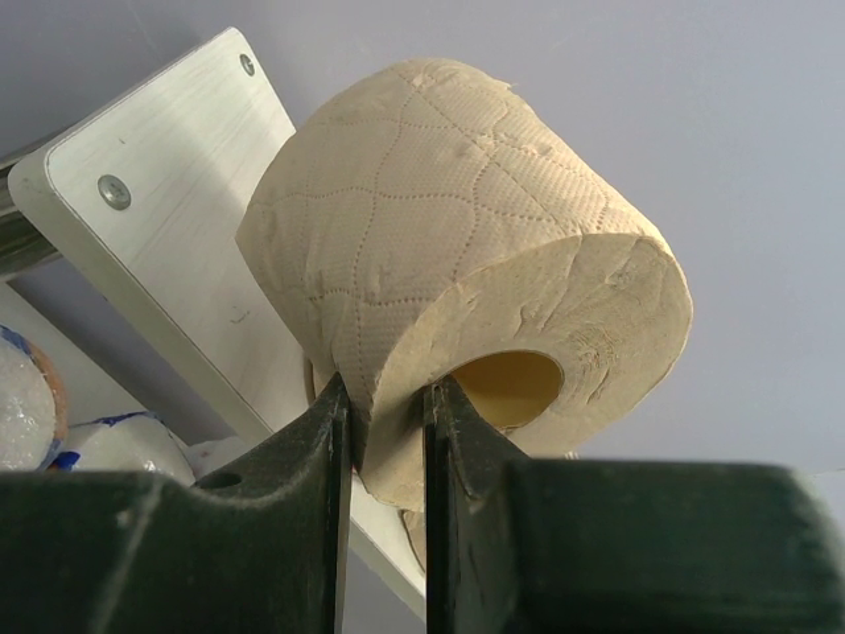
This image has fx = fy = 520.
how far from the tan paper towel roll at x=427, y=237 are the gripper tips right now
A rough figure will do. 0.05 meters.
